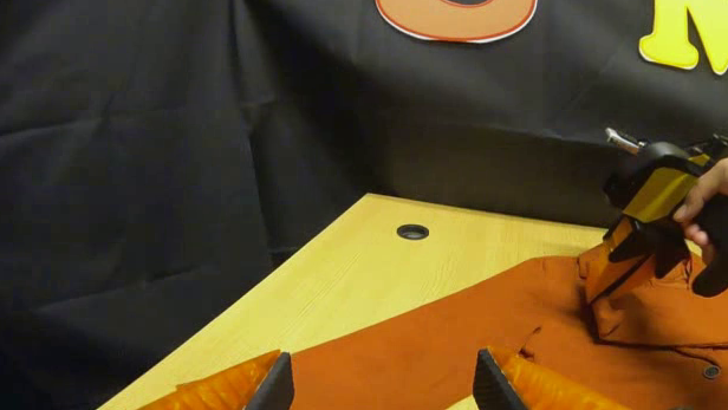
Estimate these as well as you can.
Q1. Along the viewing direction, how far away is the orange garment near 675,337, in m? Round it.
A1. I'd estimate 0.30 metres.

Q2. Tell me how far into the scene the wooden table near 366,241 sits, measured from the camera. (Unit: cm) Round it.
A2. The camera is 58 centimetres from the wooden table near 366,241.

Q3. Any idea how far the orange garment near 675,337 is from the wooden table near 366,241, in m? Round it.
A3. Looks like 0.46 metres.

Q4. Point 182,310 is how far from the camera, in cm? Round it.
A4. 71 centimetres.

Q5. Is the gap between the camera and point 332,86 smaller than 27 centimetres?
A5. no

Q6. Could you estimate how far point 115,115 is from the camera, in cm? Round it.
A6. Close to 53 centimetres.

